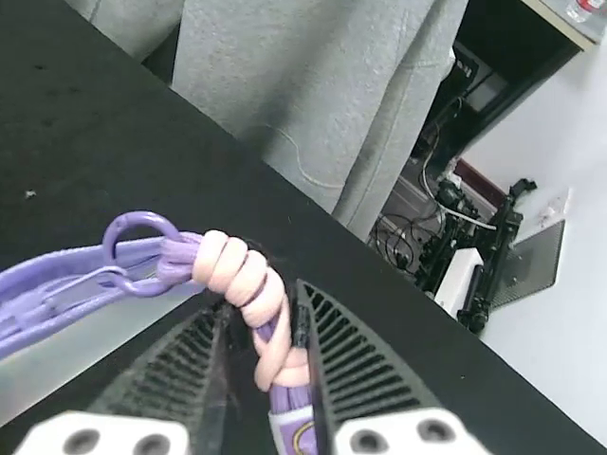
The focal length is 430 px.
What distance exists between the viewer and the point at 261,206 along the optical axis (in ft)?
1.423

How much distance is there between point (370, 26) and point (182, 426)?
49.9cm

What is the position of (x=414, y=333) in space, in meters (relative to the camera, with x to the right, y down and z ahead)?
(0.114, 0.110, 0.423)

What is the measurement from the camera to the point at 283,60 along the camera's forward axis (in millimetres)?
539

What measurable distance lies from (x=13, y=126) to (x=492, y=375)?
508 millimetres

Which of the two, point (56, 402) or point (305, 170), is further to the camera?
point (305, 170)

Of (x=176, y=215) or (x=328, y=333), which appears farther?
(x=176, y=215)

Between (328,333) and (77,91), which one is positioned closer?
(328,333)

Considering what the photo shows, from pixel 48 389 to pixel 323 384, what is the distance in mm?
282

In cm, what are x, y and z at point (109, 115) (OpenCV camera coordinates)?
(-18.6, -10.5, 42.5)

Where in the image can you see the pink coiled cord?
(242, 275)

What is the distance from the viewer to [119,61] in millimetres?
461

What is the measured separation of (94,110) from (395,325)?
36.1cm

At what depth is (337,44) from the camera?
519 mm

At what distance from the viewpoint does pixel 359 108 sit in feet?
1.775

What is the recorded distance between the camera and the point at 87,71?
1.449ft

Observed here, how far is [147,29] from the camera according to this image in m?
0.520

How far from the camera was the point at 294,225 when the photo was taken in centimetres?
43.6
